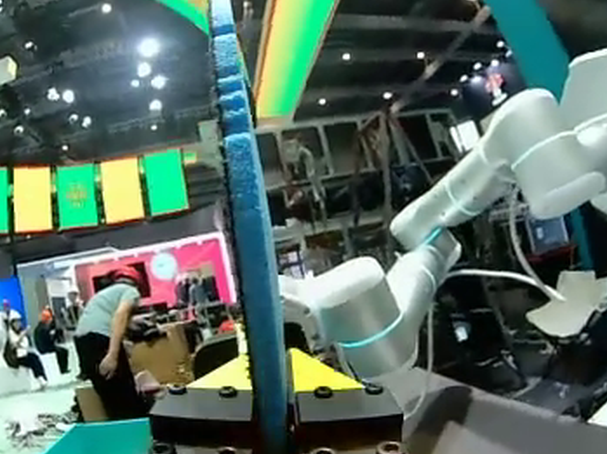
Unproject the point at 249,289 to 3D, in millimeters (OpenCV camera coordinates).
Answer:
(-11, 13, 75)

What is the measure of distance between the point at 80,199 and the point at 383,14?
253.88 inches

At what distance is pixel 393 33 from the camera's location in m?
5.631

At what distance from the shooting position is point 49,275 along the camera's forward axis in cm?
536.2

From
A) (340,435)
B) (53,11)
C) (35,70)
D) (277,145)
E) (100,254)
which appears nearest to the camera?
(340,435)

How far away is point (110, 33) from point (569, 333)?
6257 mm

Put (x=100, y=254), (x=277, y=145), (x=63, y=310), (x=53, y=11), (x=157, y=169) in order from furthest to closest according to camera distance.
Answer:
(x=157, y=169)
(x=100, y=254)
(x=63, y=310)
(x=53, y=11)
(x=277, y=145)

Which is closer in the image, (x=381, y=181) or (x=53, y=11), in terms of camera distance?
(x=381, y=181)

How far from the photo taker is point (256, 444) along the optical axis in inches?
2.85

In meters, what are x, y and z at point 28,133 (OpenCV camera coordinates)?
(-5.172, -1.744, 5.358)

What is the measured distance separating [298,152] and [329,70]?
424.9 centimetres

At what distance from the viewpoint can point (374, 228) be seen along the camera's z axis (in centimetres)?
265.4

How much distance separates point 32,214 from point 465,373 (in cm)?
727.0

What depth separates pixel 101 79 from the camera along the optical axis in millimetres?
5120

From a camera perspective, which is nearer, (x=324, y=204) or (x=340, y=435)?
(x=340, y=435)

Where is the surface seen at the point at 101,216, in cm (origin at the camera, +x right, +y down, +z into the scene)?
(-382.0, -18.1, 624.6)

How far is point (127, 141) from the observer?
6604mm

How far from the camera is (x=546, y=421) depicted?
48.1 centimetres

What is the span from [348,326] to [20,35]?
6.099 metres

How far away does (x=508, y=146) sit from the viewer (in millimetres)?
459

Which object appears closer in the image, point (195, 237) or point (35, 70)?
point (35, 70)

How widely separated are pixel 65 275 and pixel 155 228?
1930mm

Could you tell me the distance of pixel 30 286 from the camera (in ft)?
16.961
